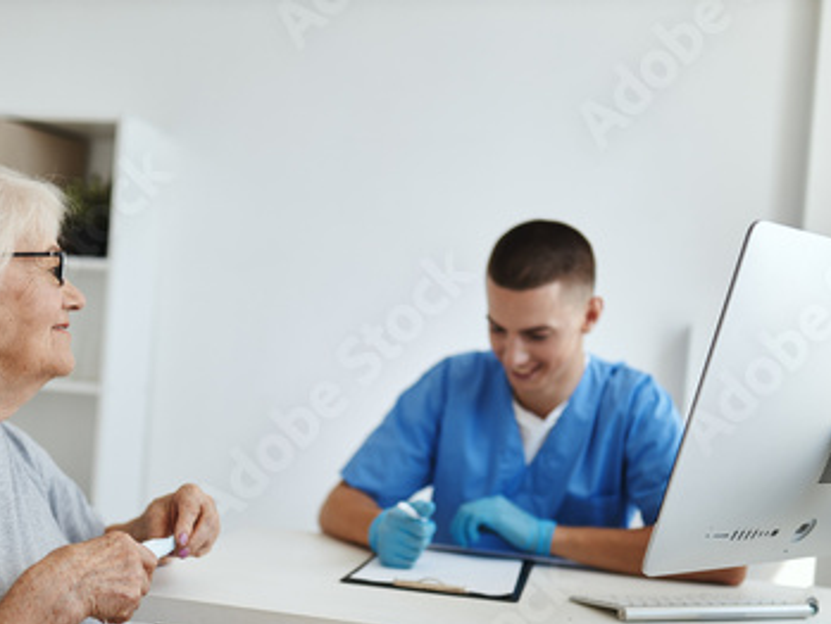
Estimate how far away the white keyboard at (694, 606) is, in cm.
137.2
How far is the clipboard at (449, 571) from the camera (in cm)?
149.6
